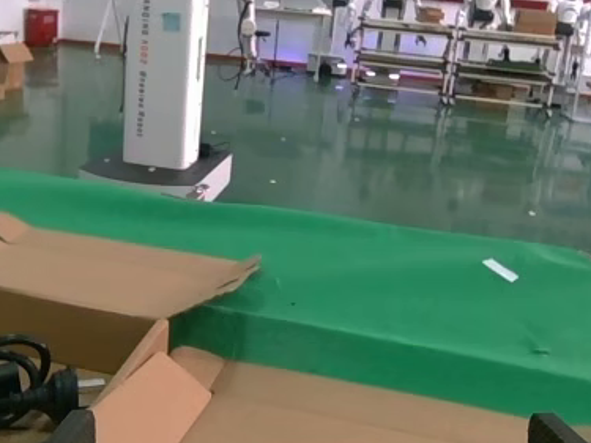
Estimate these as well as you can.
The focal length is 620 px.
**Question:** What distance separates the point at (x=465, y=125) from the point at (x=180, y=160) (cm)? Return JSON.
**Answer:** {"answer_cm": 307.5}

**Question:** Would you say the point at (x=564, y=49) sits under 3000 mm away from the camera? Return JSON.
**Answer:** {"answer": false}

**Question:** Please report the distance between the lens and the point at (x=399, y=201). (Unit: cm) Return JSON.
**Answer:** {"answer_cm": 325.8}

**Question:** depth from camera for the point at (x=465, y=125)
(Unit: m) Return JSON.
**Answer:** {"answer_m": 5.007}

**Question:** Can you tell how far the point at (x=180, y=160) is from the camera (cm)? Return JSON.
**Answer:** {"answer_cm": 261.5}

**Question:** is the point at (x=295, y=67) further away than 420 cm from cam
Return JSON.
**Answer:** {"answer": true}

